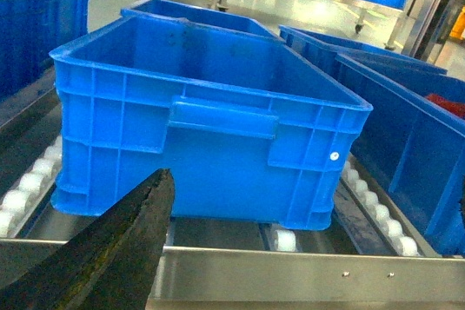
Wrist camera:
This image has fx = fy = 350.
How far do the fingertips need to slide left or right to match up with the white roll at (32, 181) (cm)? Don't use digits. Answer: left by twenty-eight centimetres
What depth would a depth sensor at the camera report for the white roll at (32, 181) (cm)? Don't use digits. Answer: forty centimetres
